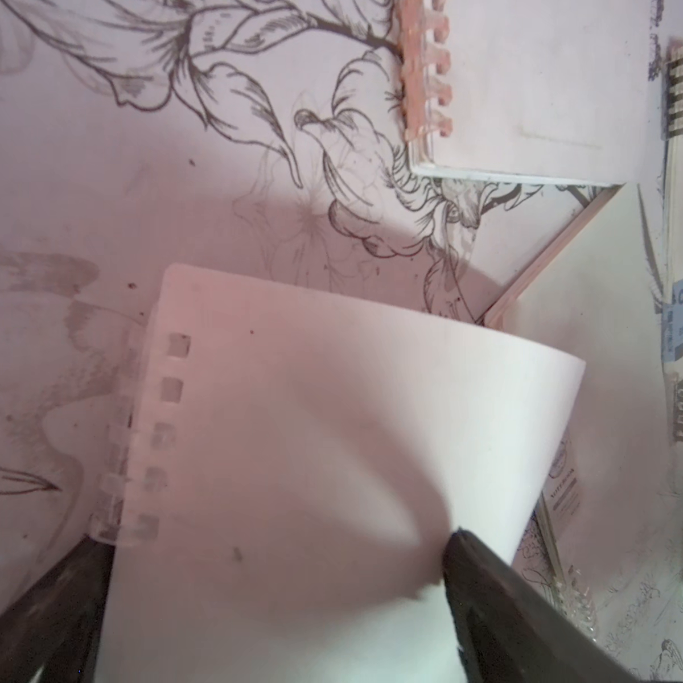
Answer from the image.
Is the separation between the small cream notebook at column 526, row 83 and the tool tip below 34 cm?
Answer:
yes
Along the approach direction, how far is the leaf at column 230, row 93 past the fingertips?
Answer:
I'd say 57 mm.
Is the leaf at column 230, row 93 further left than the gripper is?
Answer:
yes
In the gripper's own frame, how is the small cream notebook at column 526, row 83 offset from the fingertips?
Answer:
Move the gripper 98 mm to the right, 103 mm up and 119 mm forward.
